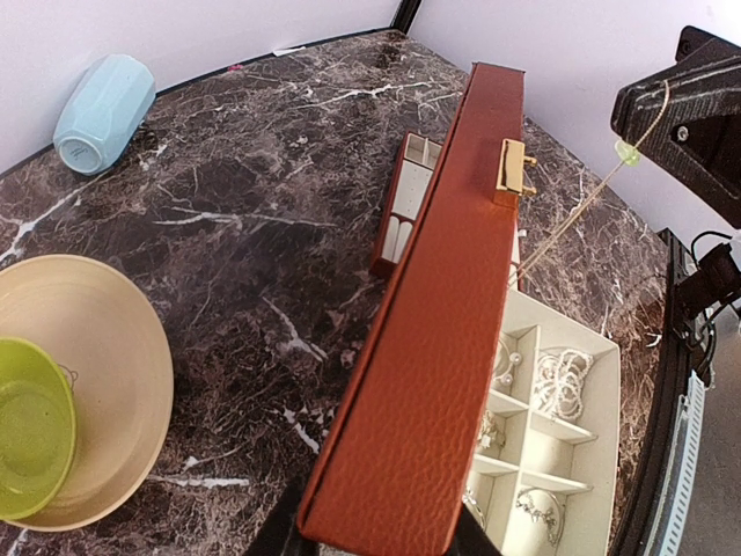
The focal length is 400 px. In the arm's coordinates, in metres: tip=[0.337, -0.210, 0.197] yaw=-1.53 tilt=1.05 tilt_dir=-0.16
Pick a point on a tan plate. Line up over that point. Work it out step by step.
Tan plate: pixel (67, 304)
Where the gripper would land: (370, 490)
Offset right in the picture ≈ -0.181 m
Offset up in the picture ≈ 0.117 m
Picture right, in the arm's axes = (cos(yaw), sin(yaw)) = (cos(-1.53), sin(-1.53)) = (0.041, -0.999)
Picture up, in the arm's axes = (-sin(yaw), cos(yaw)) = (0.999, 0.041)
Move = offset right × picture right + offset up × picture up = -0.181 × (0.041, -0.999) + 0.117 × (0.999, 0.041) = (0.109, 0.186) m
New position = tip + move = (0.337, -0.210) + (0.109, 0.186) = (0.446, -0.024) m
Distance to move = √(0.109² + 0.186²) = 0.216 m
Already lined up (within 0.02 m)? 0.216 ≥ 0.02, so no
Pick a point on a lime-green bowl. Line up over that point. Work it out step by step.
Lime-green bowl: pixel (37, 408)
Where the gripper would land: (370, 490)
Offset right in the picture ≈ -0.178 m
Offset up in the picture ≈ 0.033 m
Picture right, in the arm's axes = (cos(yaw), sin(yaw)) = (cos(-1.53), sin(-1.53)) = (0.041, -0.999)
Picture up, in the arm's axes = (-sin(yaw), cos(yaw)) = (0.999, 0.041)
Move = offset right × picture right + offset up × picture up = -0.178 × (0.041, -0.999) + 0.033 × (0.999, 0.041) = (0.026, 0.179) m
New position = tip + move = (0.337, -0.210) + (0.026, 0.179) = (0.363, -0.031) m
Distance to move = √(0.026² + 0.179²) = 0.181 m
Already lined up (within 0.02 m)? 0.181 ≥ 0.02, so no
